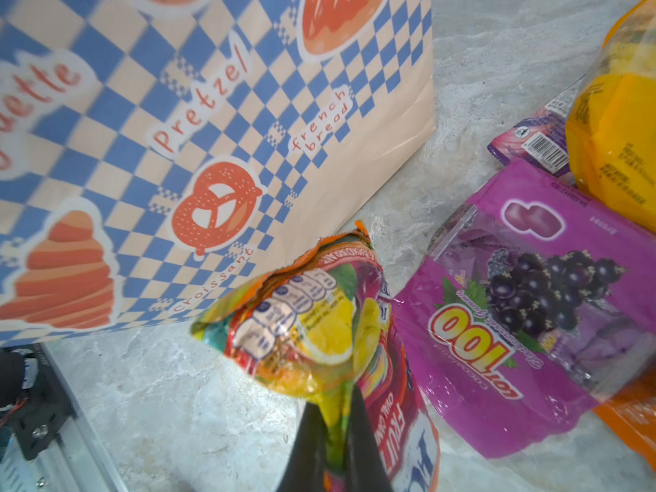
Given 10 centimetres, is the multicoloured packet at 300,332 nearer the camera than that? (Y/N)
Y.
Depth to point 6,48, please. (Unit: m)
0.072 metres.
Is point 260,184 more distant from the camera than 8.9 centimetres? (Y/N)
Y.
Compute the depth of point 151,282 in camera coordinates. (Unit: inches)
5.9 inches.
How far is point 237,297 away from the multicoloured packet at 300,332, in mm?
21 millimetres.
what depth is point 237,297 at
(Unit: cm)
8.0 centimetres.
